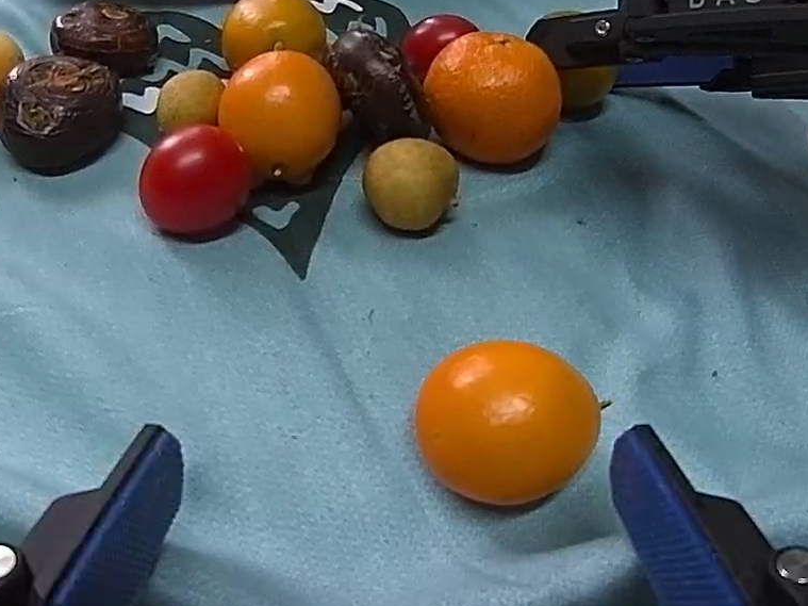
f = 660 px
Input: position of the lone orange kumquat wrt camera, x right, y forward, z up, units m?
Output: (0.021, 0.121, -0.031)
